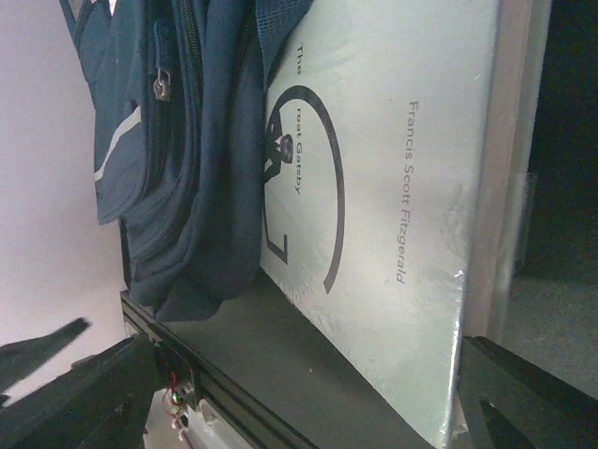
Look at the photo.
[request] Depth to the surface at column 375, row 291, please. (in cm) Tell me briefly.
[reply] 13.1 centimetres from the camera.
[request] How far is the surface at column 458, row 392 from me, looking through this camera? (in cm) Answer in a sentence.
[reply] Its depth is about 9.7 centimetres.
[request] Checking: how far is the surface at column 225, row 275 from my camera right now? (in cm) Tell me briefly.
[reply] About 24.8 centimetres.
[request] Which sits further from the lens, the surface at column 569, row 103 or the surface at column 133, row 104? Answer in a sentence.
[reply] The surface at column 133, row 104 is deeper.
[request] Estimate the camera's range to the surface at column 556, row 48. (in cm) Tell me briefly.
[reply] Approximately 12.6 centimetres.
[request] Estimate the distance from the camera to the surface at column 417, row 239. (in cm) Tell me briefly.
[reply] About 11.0 centimetres.
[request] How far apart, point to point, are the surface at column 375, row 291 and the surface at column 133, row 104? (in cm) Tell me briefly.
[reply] Roughly 16.4 centimetres in a straight line.
